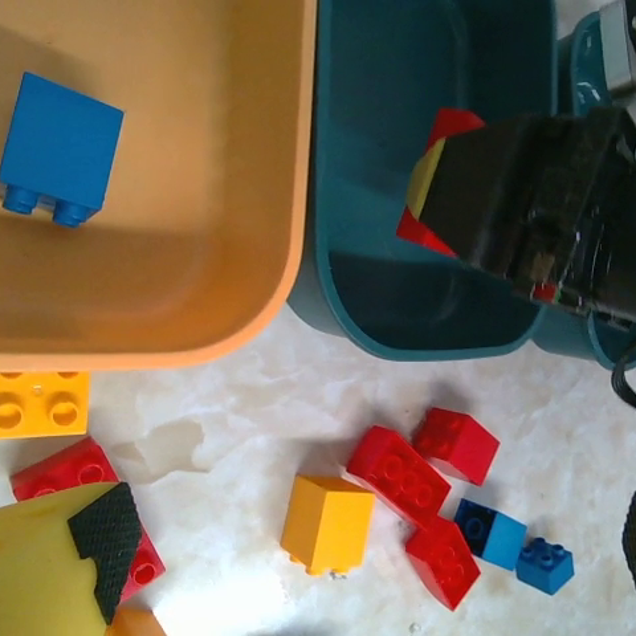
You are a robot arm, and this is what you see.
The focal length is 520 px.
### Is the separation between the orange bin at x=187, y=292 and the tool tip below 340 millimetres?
Yes.

